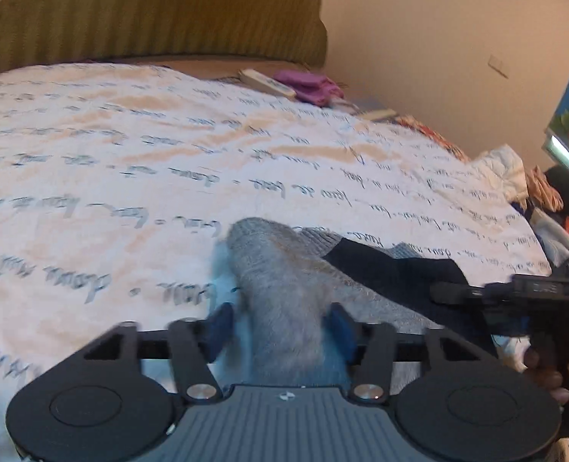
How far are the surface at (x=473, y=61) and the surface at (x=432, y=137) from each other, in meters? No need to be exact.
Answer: ~0.98 meters.
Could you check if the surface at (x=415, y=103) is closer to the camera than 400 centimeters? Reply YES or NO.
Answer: YES.
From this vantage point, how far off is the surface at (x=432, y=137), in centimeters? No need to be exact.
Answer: ~113 centimeters.
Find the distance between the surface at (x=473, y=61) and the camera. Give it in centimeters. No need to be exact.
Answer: ~136 centimeters.
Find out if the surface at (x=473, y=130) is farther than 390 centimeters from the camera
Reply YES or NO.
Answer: NO.
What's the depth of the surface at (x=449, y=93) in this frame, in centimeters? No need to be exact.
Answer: ~154 centimeters.
